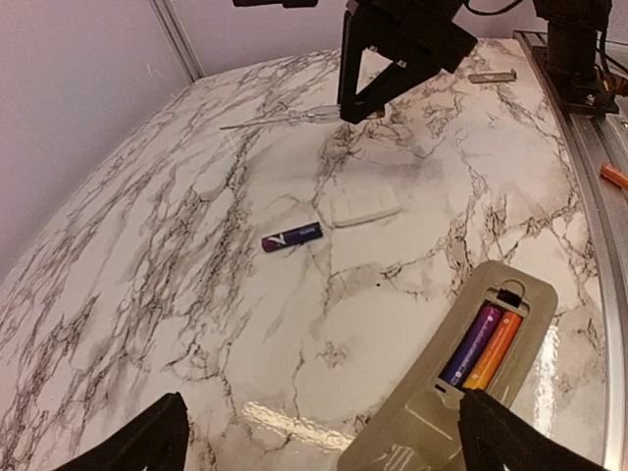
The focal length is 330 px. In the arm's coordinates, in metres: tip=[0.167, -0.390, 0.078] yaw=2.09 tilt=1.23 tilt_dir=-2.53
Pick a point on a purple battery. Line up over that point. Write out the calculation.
Purple battery: at (483, 328)
Going straight down, the gripper lands at: (351, 440)
Gap right in the picture ≈ 0.065 m
Gap up in the picture ≈ 0.039 m
Picture right, in the arm's axes = (cos(yaw), sin(yaw)) = (cos(2.09), sin(2.09)) = (-0.496, 0.868)
Picture up, in the arm's axes = (-sin(yaw), cos(yaw)) = (-0.868, -0.496)
Move = gap right * picture right + gap up * picture up = 0.065 * (-0.496, 0.868) + 0.039 * (-0.868, -0.496) = (-0.066, 0.037) m
New position = tip + move = (0.167, -0.390) + (-0.066, 0.037) = (0.101, -0.353) m
Length of the move = sqrt((-0.066)^2 + 0.037^2) = 0.076 m
Lined up before moving (within 0.02 m)? 0.076 >= 0.02, so no
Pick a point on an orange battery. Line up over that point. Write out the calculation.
Orange battery: at (487, 365)
Going straight down, the gripper lands at: (351, 440)
Gap right in the picture ≈ 0.062 m
Gap up in the picture ≈ 0.021 m
Picture right, in the arm's axes = (cos(yaw), sin(yaw)) = (cos(2.09), sin(2.09)) = (-0.496, 0.868)
Picture up, in the arm's axes = (-sin(yaw), cos(yaw)) = (-0.868, -0.496)
Move = gap right * picture right + gap up * picture up = 0.062 * (-0.496, 0.868) + 0.021 * (-0.868, -0.496) = (-0.049, 0.043) m
New position = tip + move = (0.167, -0.390) + (-0.049, 0.043) = (0.118, -0.347) m
Length of the move = sqrt((-0.049)^2 + 0.043^2) = 0.065 m
Lined up before moving (within 0.02 m)? 0.065 >= 0.02, so no
